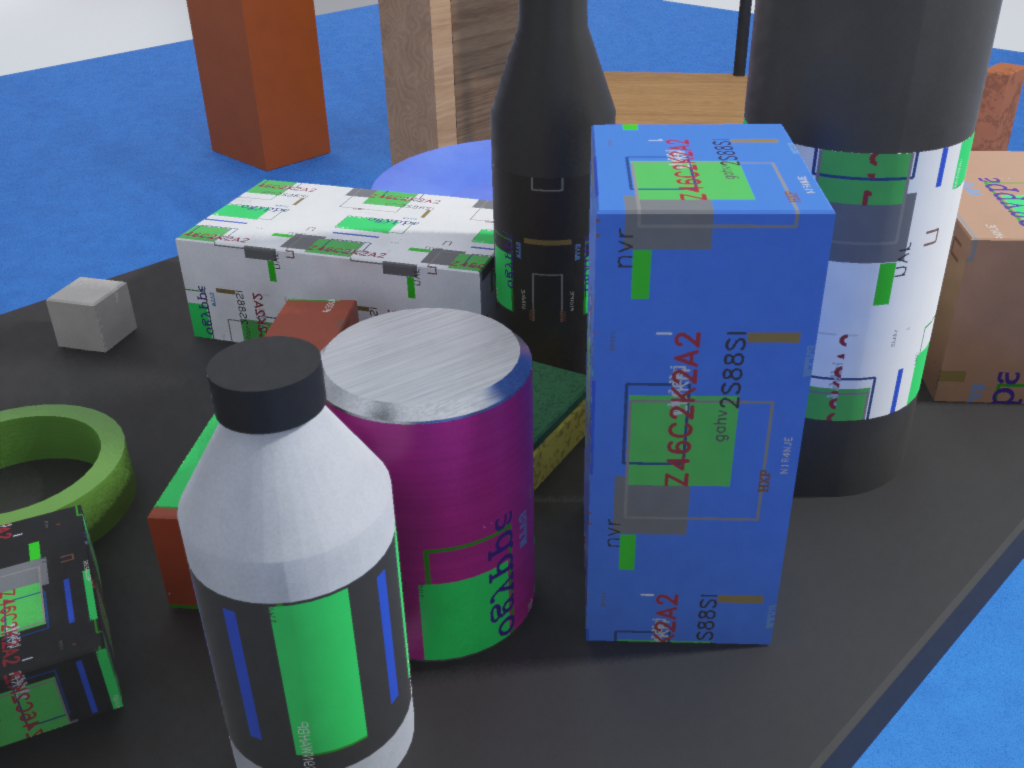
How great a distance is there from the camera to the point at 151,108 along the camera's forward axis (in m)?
3.958

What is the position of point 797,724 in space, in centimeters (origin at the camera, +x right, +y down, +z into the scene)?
(9.6, 11.4, 34.1)

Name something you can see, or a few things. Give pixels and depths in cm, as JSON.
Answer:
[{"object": "block", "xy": [92, 314], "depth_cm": 56.2}, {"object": "can", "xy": [447, 466], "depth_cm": 32.1}]

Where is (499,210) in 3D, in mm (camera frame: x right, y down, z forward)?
(-6, -85, 496)

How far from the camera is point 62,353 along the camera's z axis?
0.576 metres

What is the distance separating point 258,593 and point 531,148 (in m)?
0.265

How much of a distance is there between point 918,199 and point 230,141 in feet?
10.698

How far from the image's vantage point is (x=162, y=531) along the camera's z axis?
1.229 ft

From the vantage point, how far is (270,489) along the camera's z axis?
0.267 metres

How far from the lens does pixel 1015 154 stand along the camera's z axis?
1.865 feet

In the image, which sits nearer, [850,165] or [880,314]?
[850,165]

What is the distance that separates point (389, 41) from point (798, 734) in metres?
1.737

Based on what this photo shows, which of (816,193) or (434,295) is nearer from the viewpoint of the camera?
(816,193)

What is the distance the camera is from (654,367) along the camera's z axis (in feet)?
1.032

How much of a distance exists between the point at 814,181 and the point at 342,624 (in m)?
0.191

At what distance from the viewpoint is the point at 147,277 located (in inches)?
26.09

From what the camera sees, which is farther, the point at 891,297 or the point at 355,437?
the point at 891,297

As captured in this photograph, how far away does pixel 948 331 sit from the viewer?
1.623ft
